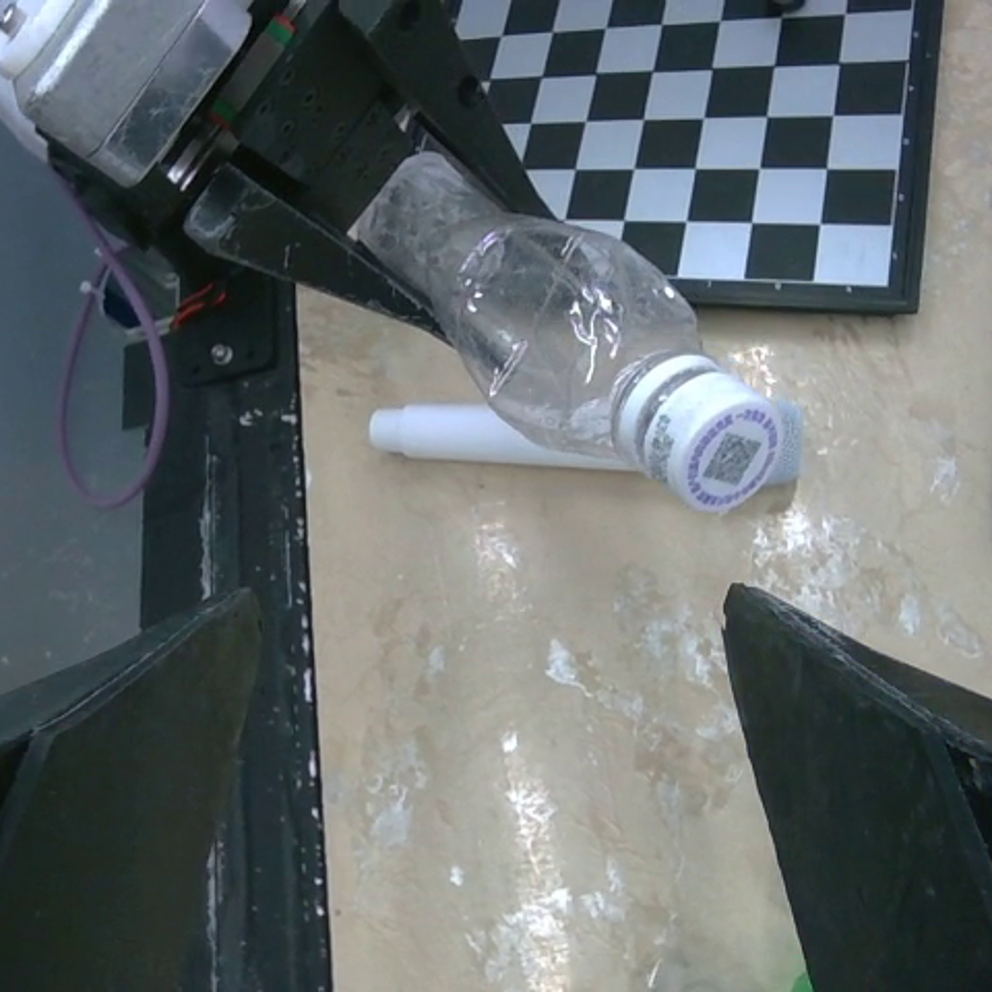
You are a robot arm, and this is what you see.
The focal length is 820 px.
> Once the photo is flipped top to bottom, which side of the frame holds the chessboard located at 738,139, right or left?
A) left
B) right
B) right
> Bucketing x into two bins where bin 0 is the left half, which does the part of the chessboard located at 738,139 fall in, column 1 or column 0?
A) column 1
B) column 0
A) column 1
